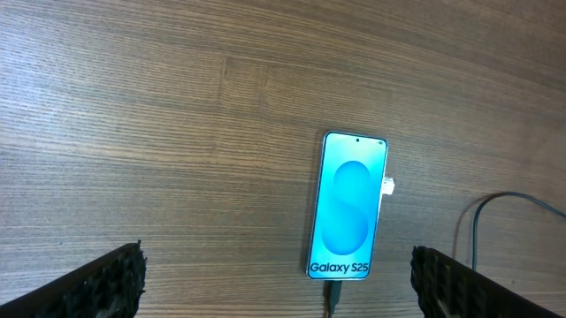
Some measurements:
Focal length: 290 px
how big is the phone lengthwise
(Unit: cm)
14.4
